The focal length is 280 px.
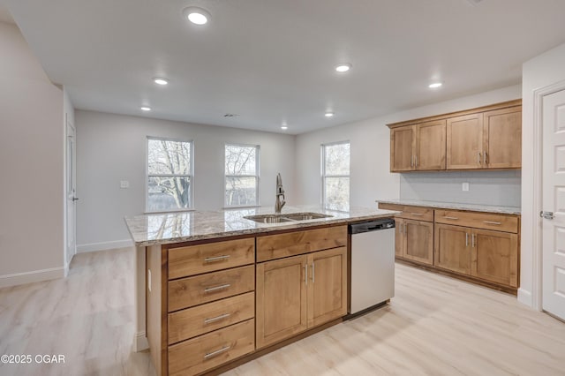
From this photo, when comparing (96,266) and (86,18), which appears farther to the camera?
(96,266)

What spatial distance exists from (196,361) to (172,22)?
7.49 ft

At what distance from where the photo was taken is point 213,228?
6.10 feet

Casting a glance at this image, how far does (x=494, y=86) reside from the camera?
135 inches

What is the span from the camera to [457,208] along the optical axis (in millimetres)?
3434

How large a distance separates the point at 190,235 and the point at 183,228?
25 cm

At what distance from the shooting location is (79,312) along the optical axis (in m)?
2.64

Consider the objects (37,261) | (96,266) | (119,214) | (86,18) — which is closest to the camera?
(86,18)

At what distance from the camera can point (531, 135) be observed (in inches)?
105

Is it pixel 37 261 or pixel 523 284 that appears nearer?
pixel 523 284

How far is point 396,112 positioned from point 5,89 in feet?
17.5

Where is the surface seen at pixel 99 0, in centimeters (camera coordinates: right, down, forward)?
(-117, -120, 179)

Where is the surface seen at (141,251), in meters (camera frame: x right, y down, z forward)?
(-1.02, 0.46, 2.02)

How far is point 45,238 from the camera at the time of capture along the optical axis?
3428 mm

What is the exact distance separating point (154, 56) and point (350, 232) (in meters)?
2.40

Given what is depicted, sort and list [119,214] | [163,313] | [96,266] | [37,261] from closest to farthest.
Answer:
[163,313], [37,261], [96,266], [119,214]

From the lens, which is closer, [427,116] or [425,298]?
[425,298]

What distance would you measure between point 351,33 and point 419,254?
3.02 metres

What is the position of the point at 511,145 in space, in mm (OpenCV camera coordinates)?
(2602, -486, 3176)

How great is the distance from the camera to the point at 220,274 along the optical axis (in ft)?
5.74

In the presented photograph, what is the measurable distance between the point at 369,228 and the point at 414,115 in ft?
9.09

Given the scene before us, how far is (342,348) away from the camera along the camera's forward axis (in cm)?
208

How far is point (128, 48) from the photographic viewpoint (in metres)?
2.45
